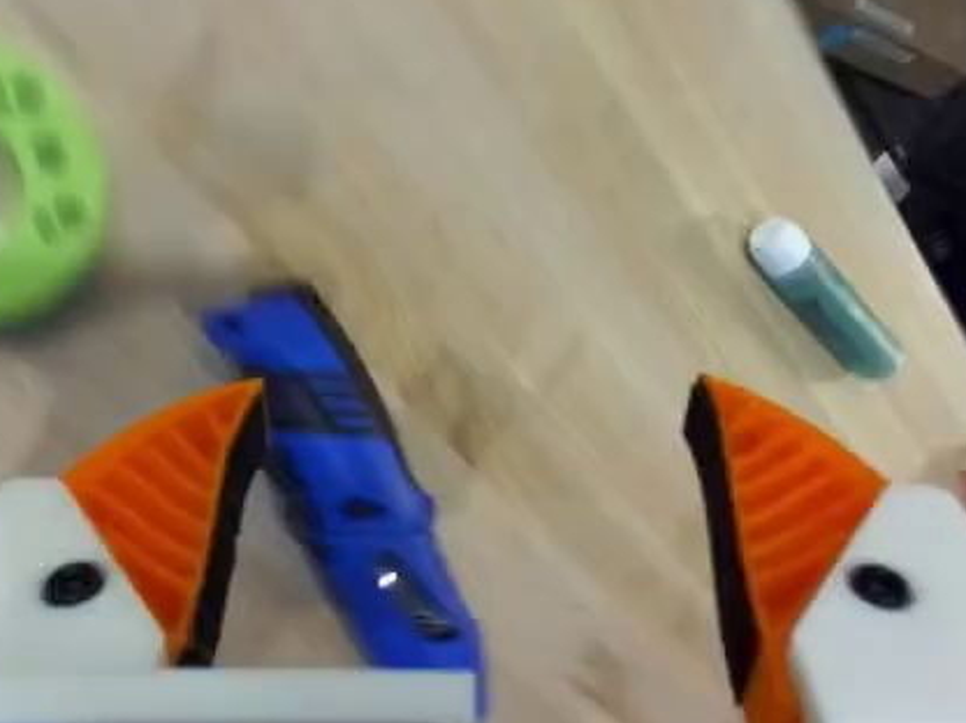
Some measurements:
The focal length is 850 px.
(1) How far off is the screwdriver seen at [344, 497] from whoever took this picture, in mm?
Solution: Somewhere near 323 millimeters.
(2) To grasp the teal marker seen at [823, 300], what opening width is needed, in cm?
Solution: About 3.4 centimeters across.
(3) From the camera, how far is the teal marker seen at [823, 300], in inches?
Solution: It's roughly 18.8 inches from the lens.
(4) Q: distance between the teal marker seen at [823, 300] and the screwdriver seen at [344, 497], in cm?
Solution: I'd say 30.4 centimeters.
